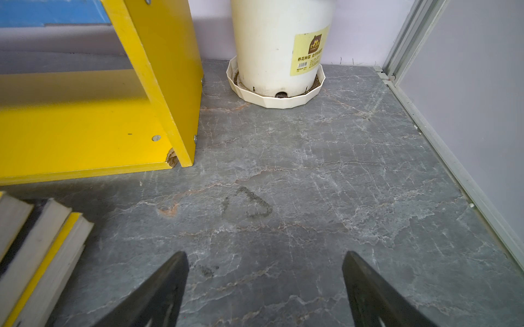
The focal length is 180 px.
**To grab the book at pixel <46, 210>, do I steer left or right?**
Left, I think.

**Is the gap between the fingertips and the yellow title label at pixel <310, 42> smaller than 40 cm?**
Yes.

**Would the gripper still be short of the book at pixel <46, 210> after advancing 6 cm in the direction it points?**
No.

